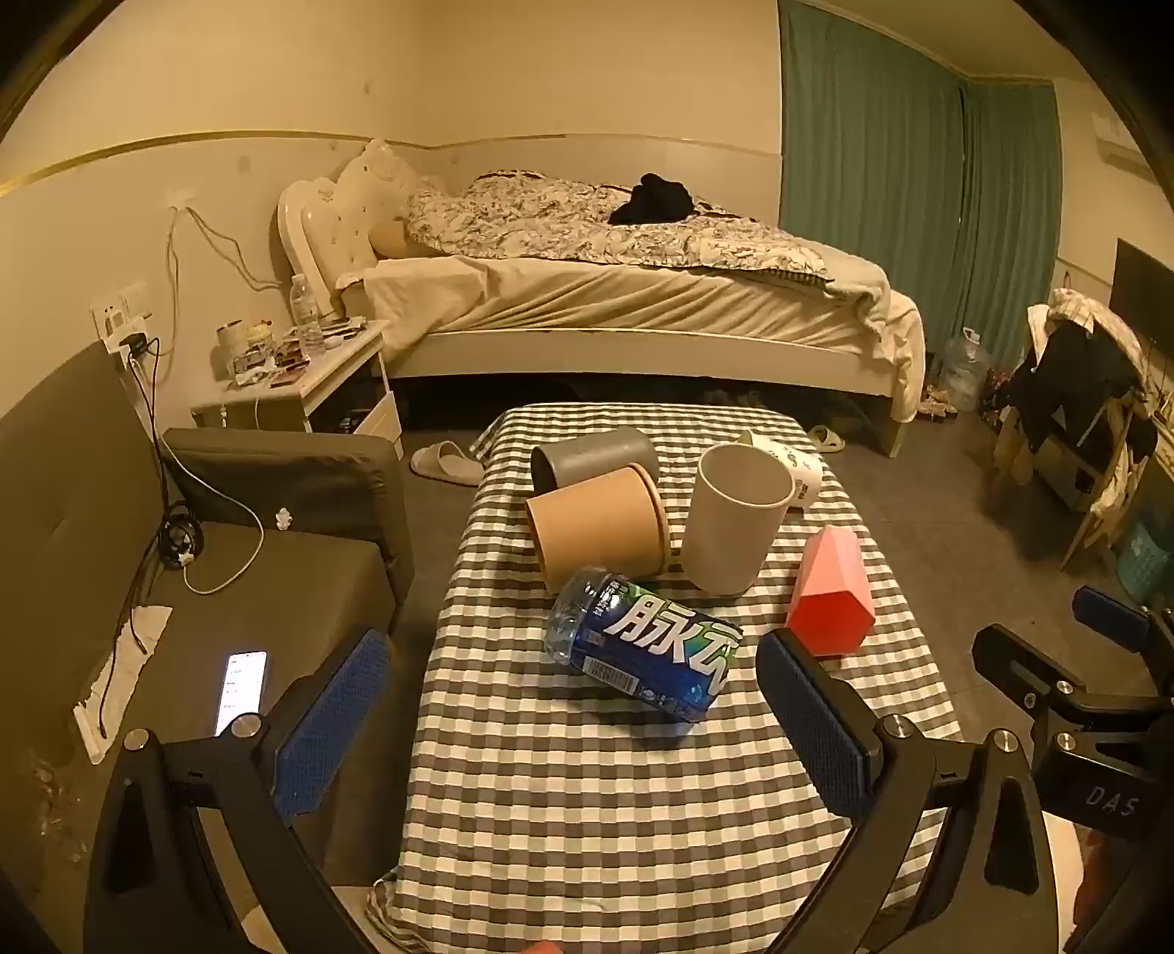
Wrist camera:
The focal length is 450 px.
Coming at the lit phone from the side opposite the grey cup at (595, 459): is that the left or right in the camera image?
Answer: Left
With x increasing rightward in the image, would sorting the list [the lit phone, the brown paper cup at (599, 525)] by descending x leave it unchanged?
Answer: No
